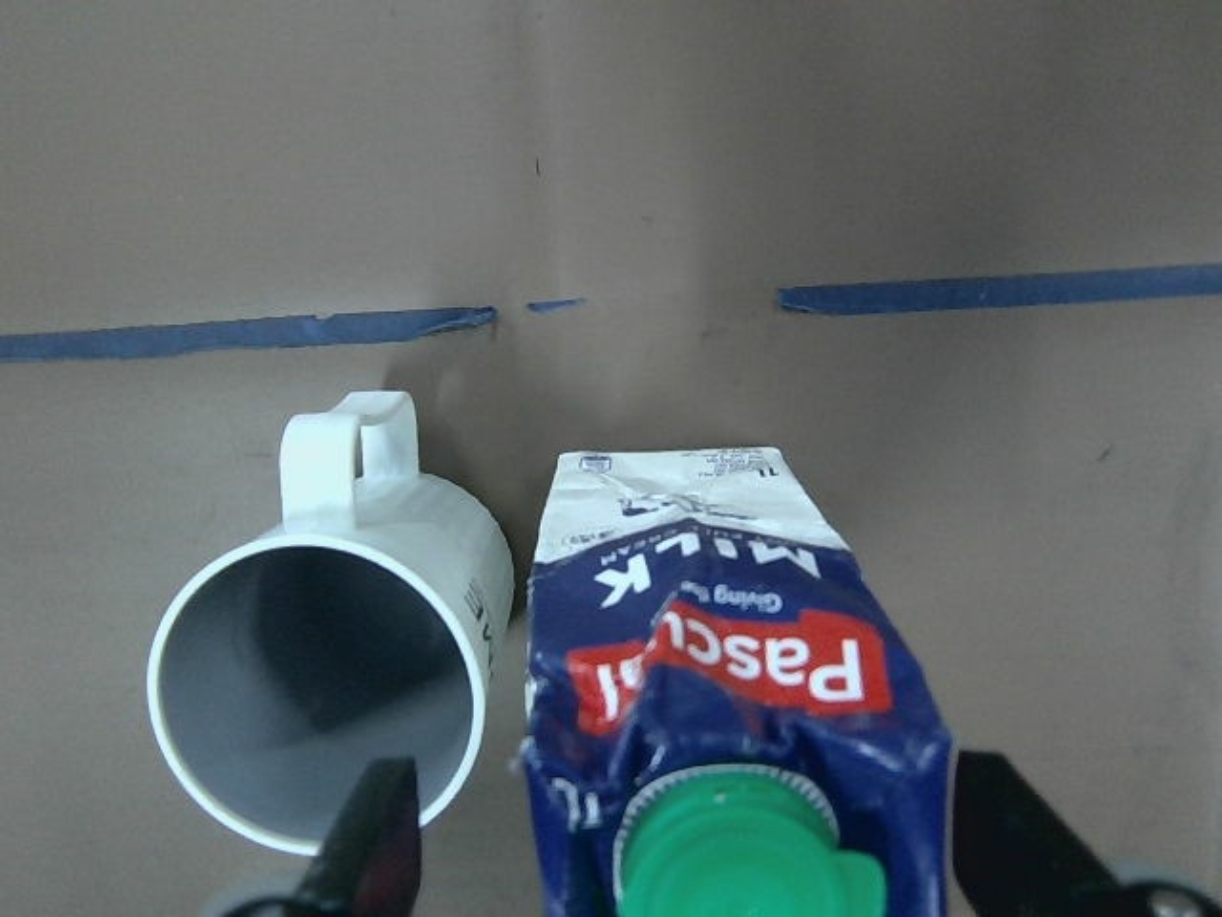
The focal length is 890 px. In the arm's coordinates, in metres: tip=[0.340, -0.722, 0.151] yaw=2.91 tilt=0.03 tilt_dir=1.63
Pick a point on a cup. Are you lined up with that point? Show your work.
Cup: at (329, 648)
Going straight down, the gripper lands at: (649, 571)
Gap right in the image ≈ -0.107 m
Gap up in the image ≈ -0.019 m
Image right, in the arm's axes = (cos(yaw), sin(yaw)) = (cos(2.91), sin(2.91)) = (-0.973, 0.230)
Image up, in the arm's axes = (-sin(yaw), cos(yaw)) = (-0.230, -0.973)
Move = gap right · image right + gap up · image up = -0.107 · (-0.973, 0.230) + (-0.019) · (-0.230, -0.973) = (0.108, -0.006) m
Goal = tip + move = (0.340, -0.722) + (0.108, -0.006) = (0.448, -0.728) m
Length of the move = √(0.108² + (-0.006)²) = 0.108 m
Lined up (within 0.02 m)? 0.108 ≥ 0.02, so no
